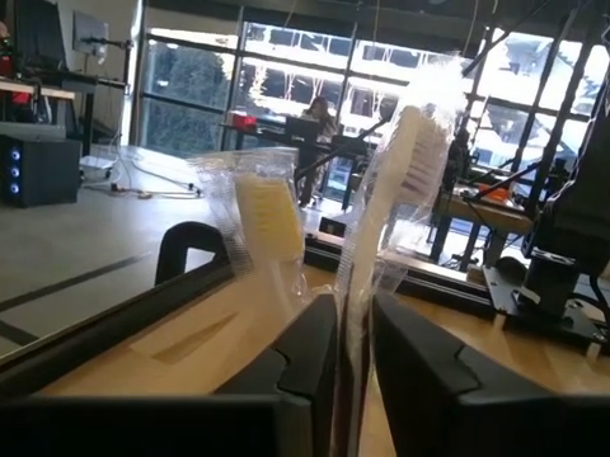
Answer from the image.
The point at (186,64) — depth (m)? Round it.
4.9 meters
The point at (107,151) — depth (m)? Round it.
4.8 meters
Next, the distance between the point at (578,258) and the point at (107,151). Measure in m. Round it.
5.1 meters
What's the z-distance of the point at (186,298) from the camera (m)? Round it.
0.4 meters
